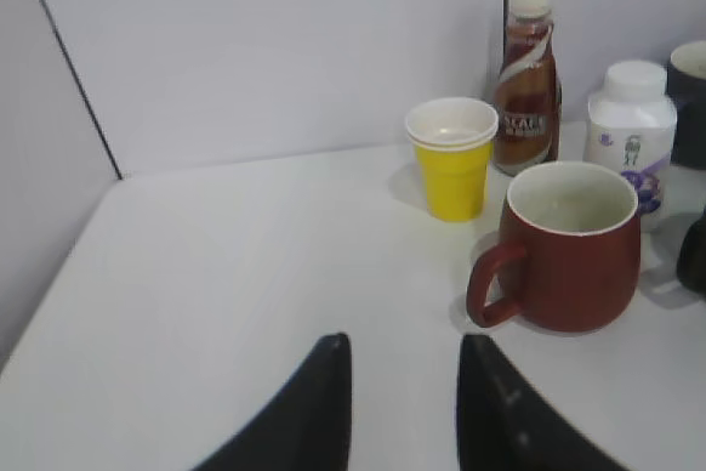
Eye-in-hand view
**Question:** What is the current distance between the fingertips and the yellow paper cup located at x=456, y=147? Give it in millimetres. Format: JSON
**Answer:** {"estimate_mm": 335}

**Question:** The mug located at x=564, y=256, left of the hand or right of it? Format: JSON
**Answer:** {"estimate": "right"}

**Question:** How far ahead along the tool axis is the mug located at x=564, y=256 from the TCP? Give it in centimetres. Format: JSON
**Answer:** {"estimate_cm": 21.6}

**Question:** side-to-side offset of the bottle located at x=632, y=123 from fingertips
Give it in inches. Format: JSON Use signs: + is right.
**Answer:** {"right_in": 6.4}

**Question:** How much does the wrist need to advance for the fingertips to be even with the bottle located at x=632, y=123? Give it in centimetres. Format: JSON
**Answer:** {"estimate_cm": 30.9}

